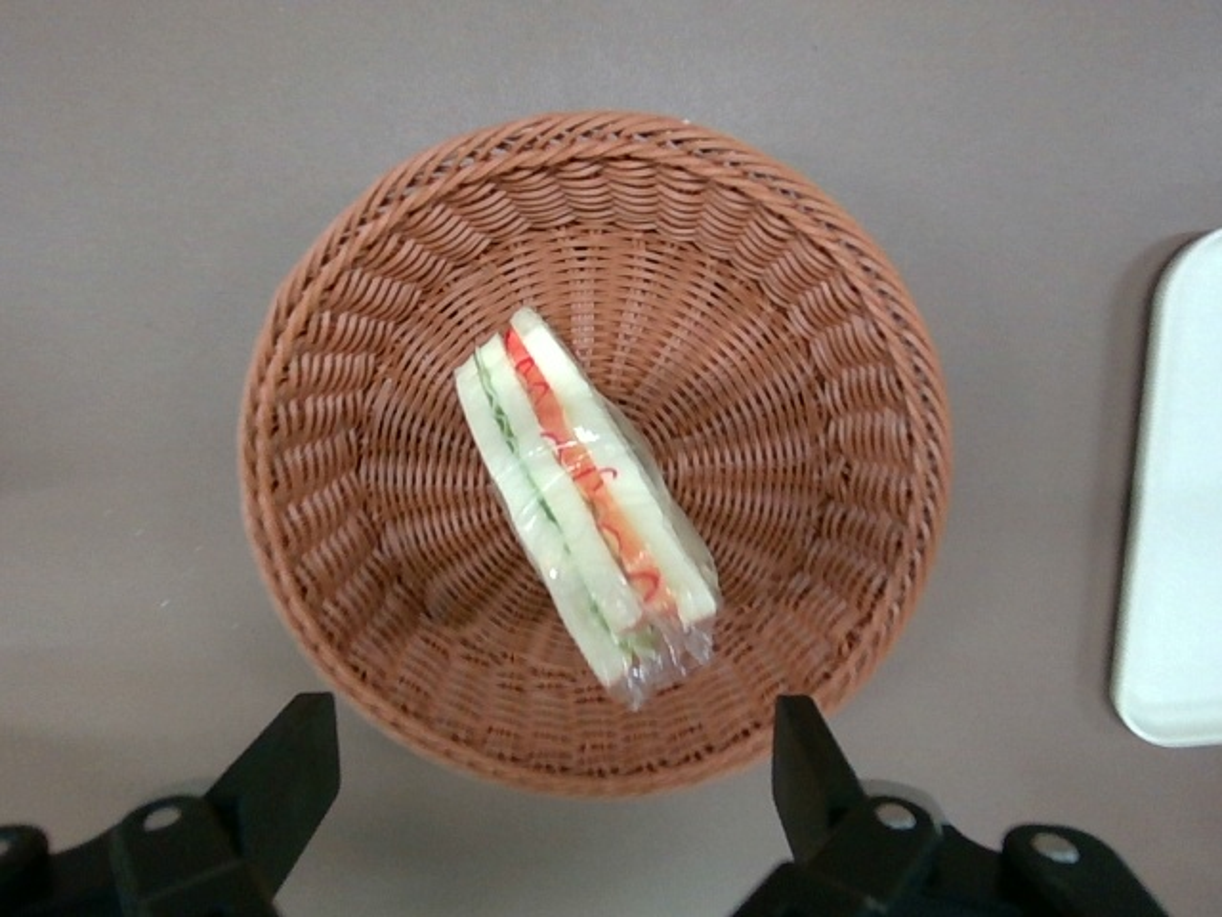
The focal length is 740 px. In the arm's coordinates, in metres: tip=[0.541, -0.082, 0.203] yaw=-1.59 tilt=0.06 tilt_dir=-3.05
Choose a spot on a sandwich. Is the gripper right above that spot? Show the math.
Sandwich: pixel (583, 501)
Going straight down, the gripper lands at: (577, 560)
Error right in the image ≈ 0.003 m
Error up in the image ≈ 0.017 m
Image right, in the arm's axes = (cos(yaw), sin(yaw)) = (cos(-1.59), sin(-1.59)) = (-0.019, -1.000)
Image up, in the arm's axes = (-sin(yaw), cos(yaw)) = (1.000, -0.019)
Move = error right · image right + error up · image up = 0.003 · (-0.019, -1.000) + 0.017 · (1.000, -0.019) = (0.017, -0.003) m
Goal = tip + move = (0.541, -0.082) + (0.017, -0.003) = (0.558, -0.085) m
Distance to move = √(0.017² + (-0.003)²) = 0.017 m
Lined up (within 0.02 m)? 0.017 < 0.02, so yes
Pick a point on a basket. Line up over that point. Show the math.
Basket: pixel (382, 574)
Going straight down, the gripper lands at: (577, 560)
Error right in the image ≈ -0.098 m
Error up in the image ≈ -0.041 m
Image right, in the arm's axes = (cos(yaw), sin(yaw)) = (cos(-1.59), sin(-1.59)) = (-0.019, -1.000)
Image up, in the arm's axes = (-sin(yaw), cos(yaw)) = (1.000, -0.019)
Move = error right · image right + error up · image up = -0.098 · (-0.019, -1.000) + (-0.041) · (1.000, -0.019) = (-0.039, 0.099) m
Goal = tip + move = (0.541, -0.082) + (-0.039, 0.099) = (0.502, 0.017) m
Distance to move = √((-0.039)² + 0.099²) = 0.106 m
Lined up already (within 0.02 m)? 0.106 ≥ 0.02, so no
